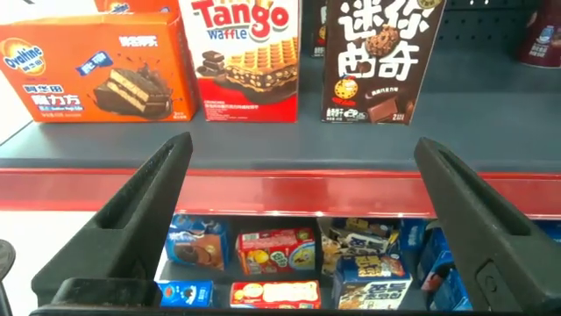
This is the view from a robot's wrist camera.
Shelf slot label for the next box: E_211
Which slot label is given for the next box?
E_211
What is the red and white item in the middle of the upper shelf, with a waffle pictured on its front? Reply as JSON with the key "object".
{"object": "box of Tango waffle snacks"}
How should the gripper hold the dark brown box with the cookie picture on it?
Grip it gently by its two sides so the thin box isn't crushed, and keep it upright while lifting.
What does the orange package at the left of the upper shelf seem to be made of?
It seems to be made of thin printed cardboard.
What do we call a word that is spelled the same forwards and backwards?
It is called a palindrome.
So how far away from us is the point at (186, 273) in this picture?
605 millimeters
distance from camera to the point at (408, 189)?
249 millimeters
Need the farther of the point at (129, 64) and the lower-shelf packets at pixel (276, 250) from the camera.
the lower-shelf packets at pixel (276, 250)
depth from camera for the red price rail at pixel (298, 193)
253 millimeters
